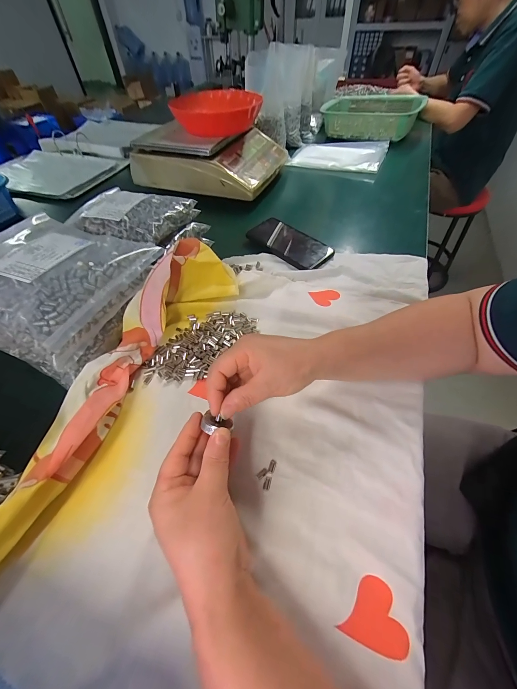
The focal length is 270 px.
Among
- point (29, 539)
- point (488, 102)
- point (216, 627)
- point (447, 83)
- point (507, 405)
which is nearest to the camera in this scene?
point (216, 627)

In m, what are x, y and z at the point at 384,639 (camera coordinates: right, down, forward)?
(0.090, 0.211, 0.194)

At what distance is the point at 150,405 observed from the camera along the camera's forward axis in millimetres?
322

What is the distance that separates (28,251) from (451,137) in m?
1.283

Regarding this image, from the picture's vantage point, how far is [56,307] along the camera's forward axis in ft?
0.932

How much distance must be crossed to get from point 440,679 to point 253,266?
1.804 ft

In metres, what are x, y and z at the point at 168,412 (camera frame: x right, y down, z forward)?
(-0.103, 0.078, 0.314)

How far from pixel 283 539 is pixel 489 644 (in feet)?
0.887

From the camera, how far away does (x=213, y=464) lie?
8.46 inches

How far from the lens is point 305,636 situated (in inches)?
7.75

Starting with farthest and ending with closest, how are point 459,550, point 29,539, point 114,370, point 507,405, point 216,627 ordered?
point 507,405 > point 459,550 > point 114,370 > point 29,539 > point 216,627

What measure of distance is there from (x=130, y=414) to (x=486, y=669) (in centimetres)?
45.0

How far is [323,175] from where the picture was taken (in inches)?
29.29

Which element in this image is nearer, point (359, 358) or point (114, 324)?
point (359, 358)

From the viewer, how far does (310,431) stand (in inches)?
11.54

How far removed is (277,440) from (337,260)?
0.332 m

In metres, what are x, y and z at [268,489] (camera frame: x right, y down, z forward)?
(0.010, 0.139, 0.260)

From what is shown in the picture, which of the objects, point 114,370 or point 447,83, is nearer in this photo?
point 114,370

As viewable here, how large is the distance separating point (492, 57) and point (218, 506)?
4.305ft

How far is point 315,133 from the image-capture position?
94.8 centimetres

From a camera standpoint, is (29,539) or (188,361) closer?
(29,539)

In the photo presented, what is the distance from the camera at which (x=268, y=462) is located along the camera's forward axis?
274 mm

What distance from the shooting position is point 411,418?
296 mm
